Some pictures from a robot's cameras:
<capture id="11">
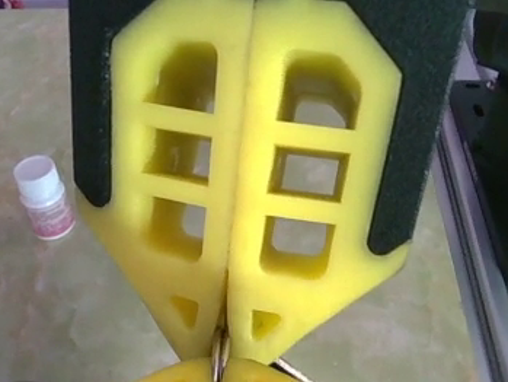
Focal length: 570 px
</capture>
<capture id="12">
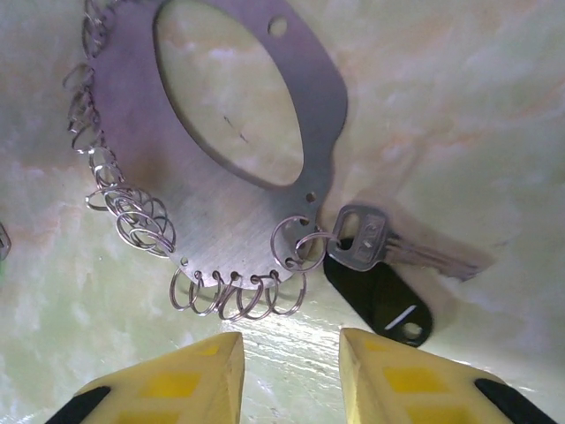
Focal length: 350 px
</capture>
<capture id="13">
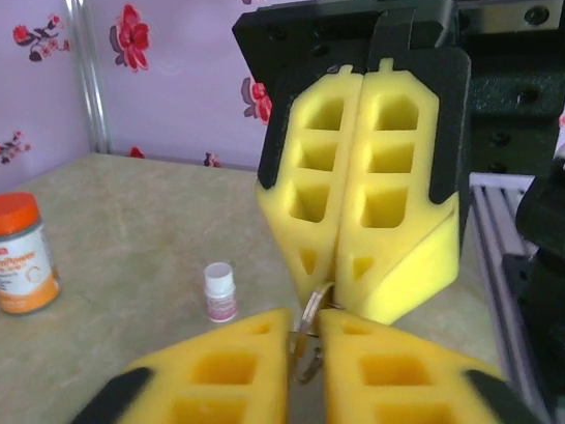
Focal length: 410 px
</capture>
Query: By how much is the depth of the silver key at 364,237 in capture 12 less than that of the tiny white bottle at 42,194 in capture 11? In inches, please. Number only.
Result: 8.6
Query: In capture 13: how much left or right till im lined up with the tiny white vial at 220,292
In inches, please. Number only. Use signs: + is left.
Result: 3.1
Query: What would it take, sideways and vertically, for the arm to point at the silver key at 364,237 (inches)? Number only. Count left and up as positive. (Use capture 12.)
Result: [-1.1, 0.3]
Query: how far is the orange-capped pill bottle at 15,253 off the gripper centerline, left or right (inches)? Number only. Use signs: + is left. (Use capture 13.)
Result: 10.4
